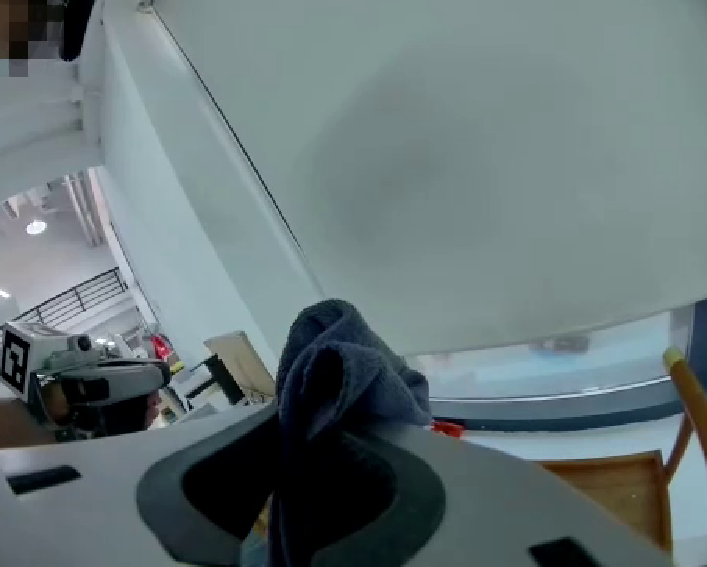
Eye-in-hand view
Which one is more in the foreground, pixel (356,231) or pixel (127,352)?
Pixel (356,231).
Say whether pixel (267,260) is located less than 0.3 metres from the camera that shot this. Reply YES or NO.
NO.
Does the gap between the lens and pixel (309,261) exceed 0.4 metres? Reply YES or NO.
YES.
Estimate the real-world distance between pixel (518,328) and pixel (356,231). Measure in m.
0.381 metres.
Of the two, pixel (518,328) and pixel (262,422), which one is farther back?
Pixel (518,328).
